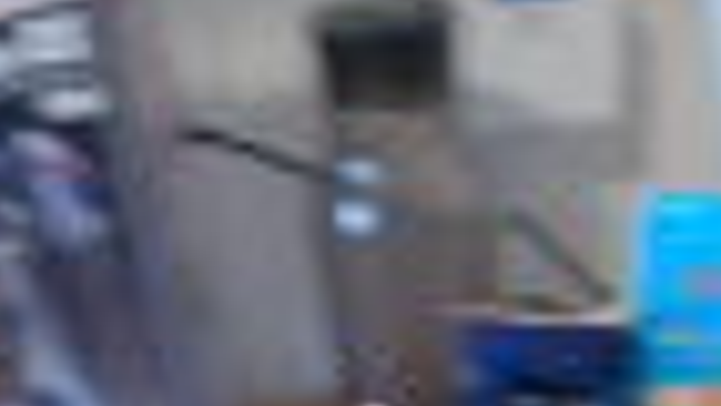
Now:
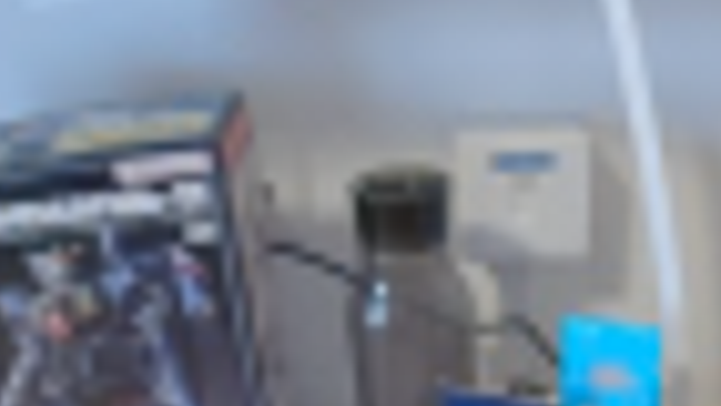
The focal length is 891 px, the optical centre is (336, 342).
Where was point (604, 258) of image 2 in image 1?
[635, 124]
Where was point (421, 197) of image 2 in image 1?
[417, 28]
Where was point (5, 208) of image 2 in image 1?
out of view
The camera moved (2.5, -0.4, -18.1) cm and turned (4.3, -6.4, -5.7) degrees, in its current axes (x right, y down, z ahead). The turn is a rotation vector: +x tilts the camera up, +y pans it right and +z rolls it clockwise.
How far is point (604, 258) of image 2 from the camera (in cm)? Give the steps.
In image 1: (635, 124)
Lens distortion: too large to triangulate
Depth by eye ≈ 64.4 cm
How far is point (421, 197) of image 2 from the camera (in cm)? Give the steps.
In image 1: (417, 28)
Lens distortion: too large to triangulate
Depth by eye ≈ 47.2 cm
